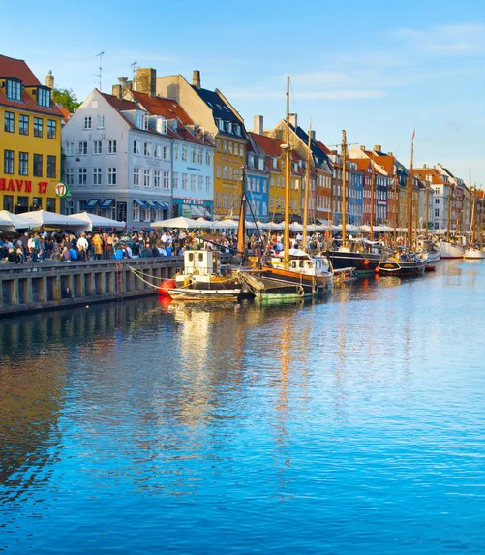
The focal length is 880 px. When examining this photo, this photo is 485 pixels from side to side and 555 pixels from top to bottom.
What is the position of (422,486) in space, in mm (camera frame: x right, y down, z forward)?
(3369, 3912, 16517)

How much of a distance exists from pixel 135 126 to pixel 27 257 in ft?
114

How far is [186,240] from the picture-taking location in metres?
62.7

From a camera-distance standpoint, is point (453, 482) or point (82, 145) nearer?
point (453, 482)

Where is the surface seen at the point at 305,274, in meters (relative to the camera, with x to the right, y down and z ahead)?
(3.78, -0.17, 53.01)

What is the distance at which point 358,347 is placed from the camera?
33849 millimetres

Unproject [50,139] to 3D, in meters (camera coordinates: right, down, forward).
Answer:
(-14.40, -10.33, 66.30)

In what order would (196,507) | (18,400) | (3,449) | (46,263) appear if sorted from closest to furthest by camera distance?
(196,507), (3,449), (18,400), (46,263)

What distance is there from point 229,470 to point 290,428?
359 cm

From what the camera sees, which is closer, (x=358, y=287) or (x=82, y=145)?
(x=358, y=287)

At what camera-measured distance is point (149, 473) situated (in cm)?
1721

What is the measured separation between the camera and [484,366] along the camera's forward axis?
2942 centimetres

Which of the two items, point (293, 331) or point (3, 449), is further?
point (293, 331)

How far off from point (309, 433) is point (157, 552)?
7.33 meters

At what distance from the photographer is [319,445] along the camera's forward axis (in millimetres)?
19310

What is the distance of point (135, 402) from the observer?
23176 millimetres

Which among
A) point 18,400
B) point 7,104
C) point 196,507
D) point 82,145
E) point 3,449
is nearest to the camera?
point 196,507

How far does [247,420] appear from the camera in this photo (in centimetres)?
2143

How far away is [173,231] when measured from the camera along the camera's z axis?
6756 cm

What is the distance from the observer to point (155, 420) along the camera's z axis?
2126 centimetres

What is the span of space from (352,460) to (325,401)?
18.8 ft

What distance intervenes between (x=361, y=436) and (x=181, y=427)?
4.19 m

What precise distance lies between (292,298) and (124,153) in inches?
1148
